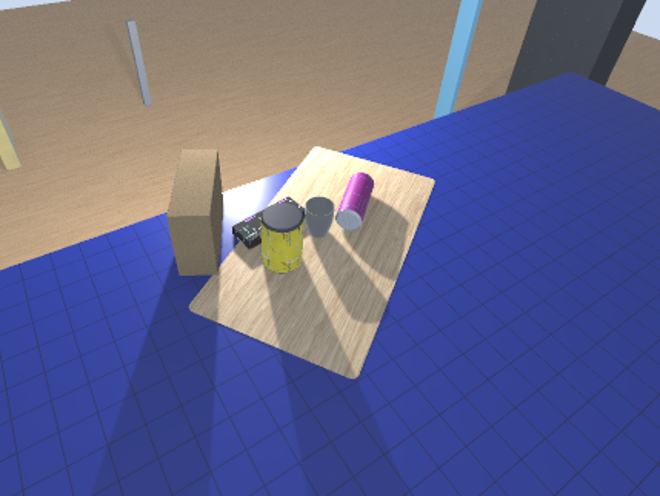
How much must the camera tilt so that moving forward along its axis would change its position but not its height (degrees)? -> 46 deg.
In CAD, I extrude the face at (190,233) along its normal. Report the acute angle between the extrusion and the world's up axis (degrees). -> 90 deg.
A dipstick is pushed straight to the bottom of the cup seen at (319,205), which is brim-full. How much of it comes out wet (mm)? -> 62 millimeters.
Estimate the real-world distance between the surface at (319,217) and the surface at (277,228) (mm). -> 118 millimeters.
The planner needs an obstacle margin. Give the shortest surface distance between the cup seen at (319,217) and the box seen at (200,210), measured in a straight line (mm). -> 161 millimeters.
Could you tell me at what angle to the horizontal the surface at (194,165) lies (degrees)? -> 0 deg.
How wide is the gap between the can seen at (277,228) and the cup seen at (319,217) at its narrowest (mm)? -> 37 millimeters.
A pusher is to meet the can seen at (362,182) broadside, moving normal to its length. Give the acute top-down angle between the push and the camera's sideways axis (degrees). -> 11 deg.
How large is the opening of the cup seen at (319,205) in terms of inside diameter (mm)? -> 54 millimeters.
